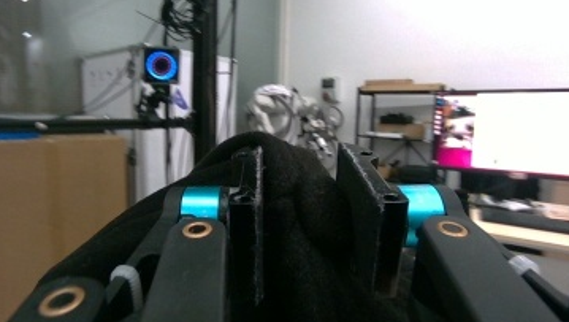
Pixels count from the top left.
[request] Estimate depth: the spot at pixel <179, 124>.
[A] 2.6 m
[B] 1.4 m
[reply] B
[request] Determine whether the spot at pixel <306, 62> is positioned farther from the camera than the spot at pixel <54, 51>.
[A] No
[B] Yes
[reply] B
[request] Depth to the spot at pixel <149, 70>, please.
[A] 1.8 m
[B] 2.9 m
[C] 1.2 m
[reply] C
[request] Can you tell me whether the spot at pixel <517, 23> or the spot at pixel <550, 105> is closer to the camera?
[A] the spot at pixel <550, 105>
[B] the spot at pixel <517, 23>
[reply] A
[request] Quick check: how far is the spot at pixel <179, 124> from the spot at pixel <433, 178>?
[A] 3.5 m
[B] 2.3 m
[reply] B
